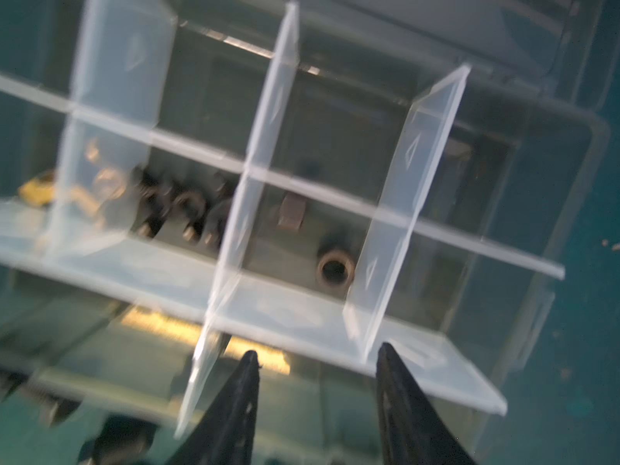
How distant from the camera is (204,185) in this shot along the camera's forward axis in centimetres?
15.9

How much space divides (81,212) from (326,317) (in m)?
0.13

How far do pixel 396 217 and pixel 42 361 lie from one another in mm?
188

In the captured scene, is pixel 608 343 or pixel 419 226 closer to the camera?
pixel 419 226

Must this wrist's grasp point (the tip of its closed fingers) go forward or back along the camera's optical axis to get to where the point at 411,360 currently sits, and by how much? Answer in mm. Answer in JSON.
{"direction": "forward", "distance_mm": 39}

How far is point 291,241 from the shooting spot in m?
0.17

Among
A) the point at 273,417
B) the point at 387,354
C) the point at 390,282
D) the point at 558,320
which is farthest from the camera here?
the point at 558,320

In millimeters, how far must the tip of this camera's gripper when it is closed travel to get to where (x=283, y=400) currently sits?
89

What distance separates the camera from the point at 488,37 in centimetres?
14.9

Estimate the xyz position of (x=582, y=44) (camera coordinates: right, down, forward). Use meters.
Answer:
(0.157, -0.102, 0.151)

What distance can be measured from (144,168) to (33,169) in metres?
0.07

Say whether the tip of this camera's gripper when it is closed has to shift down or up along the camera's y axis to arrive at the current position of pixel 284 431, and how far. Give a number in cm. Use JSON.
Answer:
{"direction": "down", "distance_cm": 5.4}

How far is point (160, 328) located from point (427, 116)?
0.20m

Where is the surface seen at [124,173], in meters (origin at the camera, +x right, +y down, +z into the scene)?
(-0.102, -0.031, 0.141)

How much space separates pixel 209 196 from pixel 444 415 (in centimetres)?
19.2

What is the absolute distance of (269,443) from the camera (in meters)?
0.14

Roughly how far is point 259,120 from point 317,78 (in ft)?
0.23

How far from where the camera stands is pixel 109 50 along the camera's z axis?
107 millimetres

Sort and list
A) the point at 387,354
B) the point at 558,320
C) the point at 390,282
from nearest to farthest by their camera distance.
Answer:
the point at 387,354, the point at 390,282, the point at 558,320

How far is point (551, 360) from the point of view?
0.19m

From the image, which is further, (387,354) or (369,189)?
(369,189)

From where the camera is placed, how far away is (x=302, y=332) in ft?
0.41

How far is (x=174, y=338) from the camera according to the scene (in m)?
0.18

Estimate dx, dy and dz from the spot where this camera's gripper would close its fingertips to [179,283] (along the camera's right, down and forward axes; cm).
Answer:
(-6.8, -2.5, 3.3)

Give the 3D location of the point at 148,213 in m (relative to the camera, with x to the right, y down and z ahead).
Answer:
(-0.100, -0.011, 0.159)

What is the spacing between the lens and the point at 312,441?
5.77 inches

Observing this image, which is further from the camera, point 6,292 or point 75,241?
point 6,292
